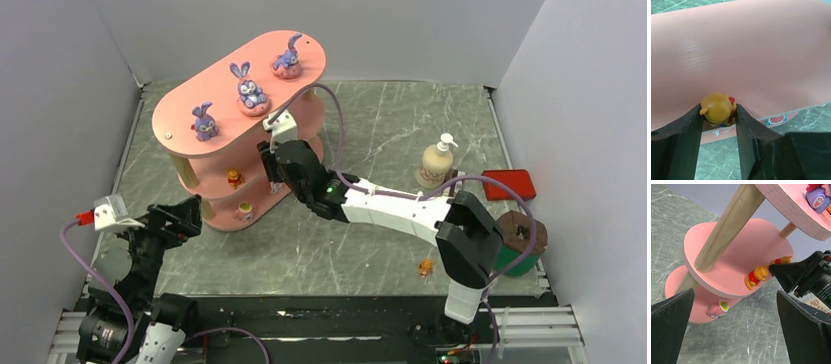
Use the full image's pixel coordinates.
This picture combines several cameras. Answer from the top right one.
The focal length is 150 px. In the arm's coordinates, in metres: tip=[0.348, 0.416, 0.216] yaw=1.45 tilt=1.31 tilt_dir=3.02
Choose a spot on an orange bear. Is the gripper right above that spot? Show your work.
Orange bear: at (717, 108)
Spot straight below the gripper: (719, 107)
Error right in the image ≈ 0.001 m
Error up in the image ≈ -0.010 m
Image right, in the arm's axes = (cos(yaw), sin(yaw)) = (cos(1.45), sin(1.45)) = (0.121, 0.993)
Image up, in the arm's axes = (-sin(yaw), cos(yaw)) = (-0.993, 0.121)
Move = error right × image right + error up × image up = 0.001 × (0.121, 0.993) + (-0.010) × (-0.993, 0.121) = (0.010, 0.000) m
New position = tip + move = (0.348, 0.416) + (0.010, 0.000) = (0.358, 0.416) m
Distance to move = √(0.010² + 0.000²) = 0.010 m
Lined up (within 0.02 m)? 0.010 < 0.02, so yes
